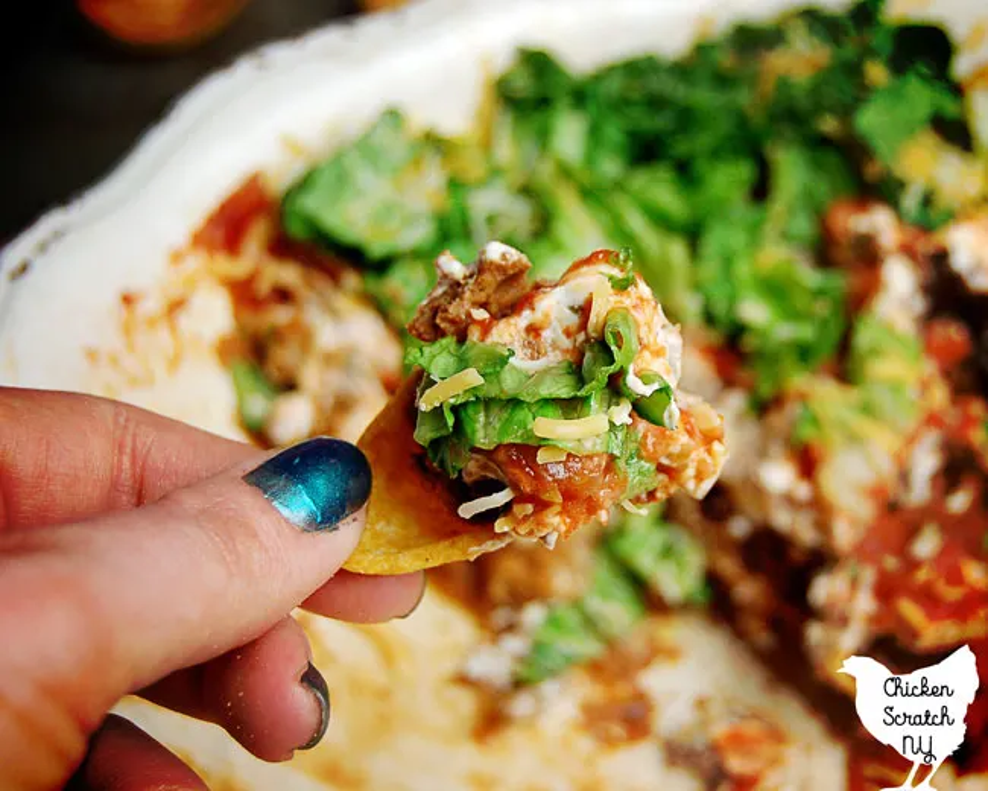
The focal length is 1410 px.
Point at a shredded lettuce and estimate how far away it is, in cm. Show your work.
Position in the image: (522, 394)
Endpoints: (418, 416), (622, 379)
Size in pixels = √((622 - 418)² + (416 - 379)²) = 207 px
True size ≈ 2.6 cm
Depth = focal length × true size / size in pixels = 1410 × 2.6 / 207 = 17.7 cm
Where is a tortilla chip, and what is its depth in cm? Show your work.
Position in the image: (411, 502)
Endpoints: (388, 403), (429, 568)
Size in pixels = √((429 - 388)² + (568 - 403)²) = 170 px
True size ≈ 2.4 cm
Depth = focal length × true size / size in pixels = 1410 × 2.4 / 170 = 19.9 cm
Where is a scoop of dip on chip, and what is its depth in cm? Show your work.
Position in the image: (529, 412)
Endpoints: (347, 565), (675, 327)
Size in pixels = √((675 - 347)² + (565 - 327)²) = 405 px
True size ≈ 5.4 cm
Depth = focal length × true size / size in pixels = 1410 × 5.4 / 405 = 18.8 cm
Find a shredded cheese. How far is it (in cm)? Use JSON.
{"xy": [570, 428], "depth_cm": 17.5}
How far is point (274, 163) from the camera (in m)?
0.294
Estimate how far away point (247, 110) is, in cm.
28.8
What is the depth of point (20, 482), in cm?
20.1
